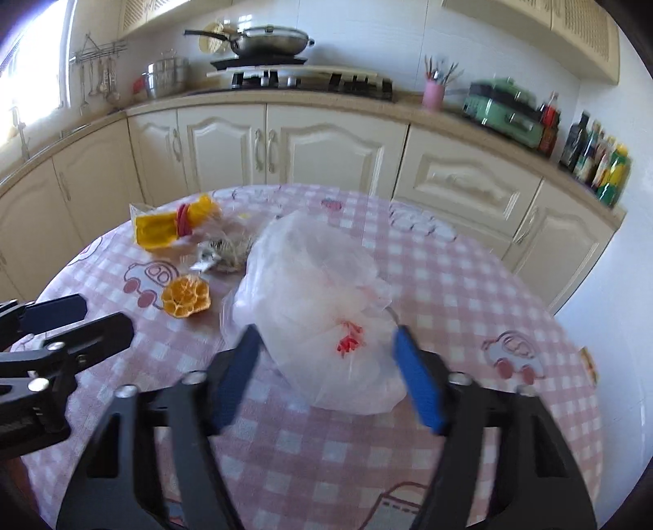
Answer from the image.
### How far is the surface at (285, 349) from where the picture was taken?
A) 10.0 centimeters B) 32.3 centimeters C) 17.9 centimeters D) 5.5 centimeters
A

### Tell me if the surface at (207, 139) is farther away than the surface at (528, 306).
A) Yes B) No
A

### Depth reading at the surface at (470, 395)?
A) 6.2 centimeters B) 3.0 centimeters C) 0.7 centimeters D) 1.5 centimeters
A

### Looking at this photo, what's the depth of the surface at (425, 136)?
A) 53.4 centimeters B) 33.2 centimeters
A

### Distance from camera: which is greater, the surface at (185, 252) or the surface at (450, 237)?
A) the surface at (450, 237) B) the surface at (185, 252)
A

